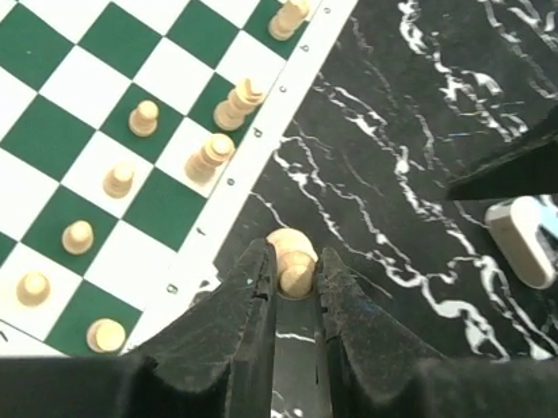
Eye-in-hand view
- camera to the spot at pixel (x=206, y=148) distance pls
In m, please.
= 0.312
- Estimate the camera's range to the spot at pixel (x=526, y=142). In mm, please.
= 239
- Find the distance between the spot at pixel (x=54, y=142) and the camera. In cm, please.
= 32.2
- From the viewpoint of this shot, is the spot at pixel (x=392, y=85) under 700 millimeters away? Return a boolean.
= true
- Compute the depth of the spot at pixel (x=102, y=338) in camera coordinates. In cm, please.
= 30.6
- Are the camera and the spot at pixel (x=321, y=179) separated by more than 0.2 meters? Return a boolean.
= true
